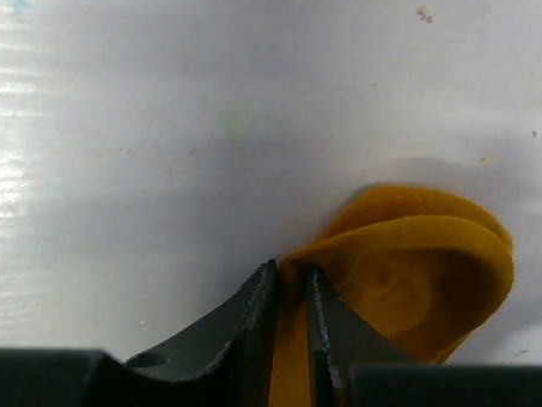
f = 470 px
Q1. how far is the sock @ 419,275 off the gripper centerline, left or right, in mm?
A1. Centering the tool tip on the sock @ 419,275 calls for a sideways translation of 44mm to the right.

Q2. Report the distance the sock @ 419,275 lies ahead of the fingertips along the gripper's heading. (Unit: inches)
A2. The remaining forward travel before the fingers are even with the sock @ 419,275 is 0.3in.

